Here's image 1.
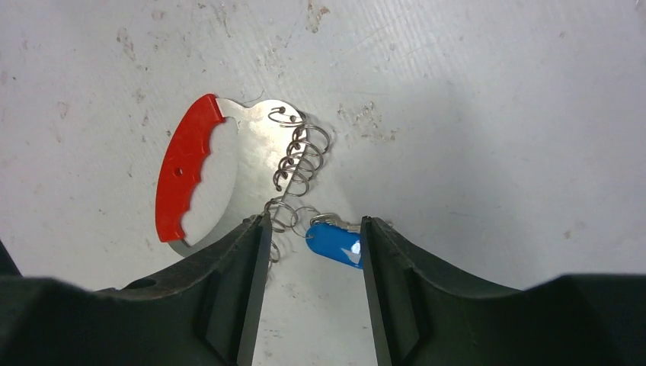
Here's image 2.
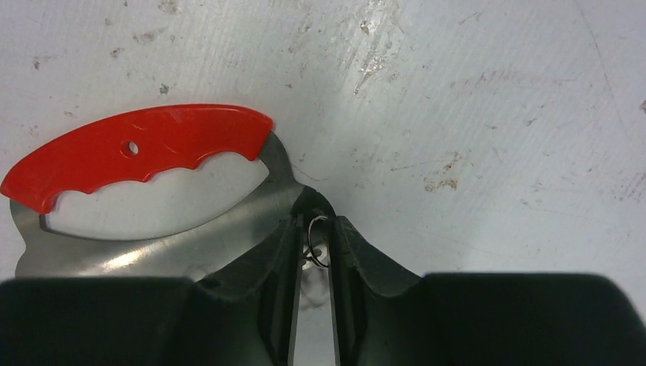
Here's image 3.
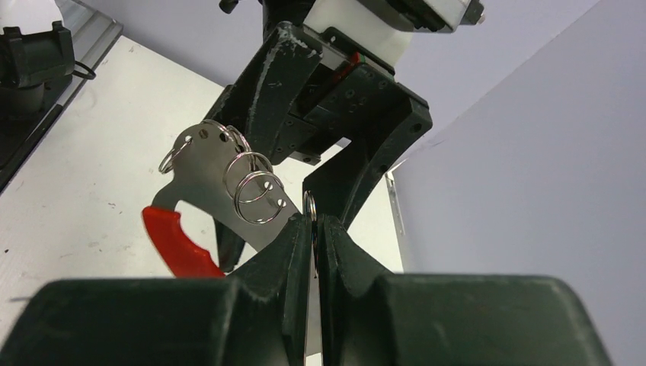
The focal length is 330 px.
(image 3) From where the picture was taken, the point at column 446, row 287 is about 1.3 in away.
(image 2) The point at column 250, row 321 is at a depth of 2.4 in.
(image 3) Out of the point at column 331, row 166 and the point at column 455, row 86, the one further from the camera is the point at column 455, row 86.
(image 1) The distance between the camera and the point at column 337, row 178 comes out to 8.1 in.
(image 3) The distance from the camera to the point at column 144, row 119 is 22.1 in.
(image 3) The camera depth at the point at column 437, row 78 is 29.7 in.
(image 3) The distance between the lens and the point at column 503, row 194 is 26.3 in.
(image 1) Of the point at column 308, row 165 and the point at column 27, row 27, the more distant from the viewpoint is the point at column 27, row 27.
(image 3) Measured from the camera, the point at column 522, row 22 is 25.8 in away.
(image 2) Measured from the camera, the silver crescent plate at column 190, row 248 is 6.1 in away.
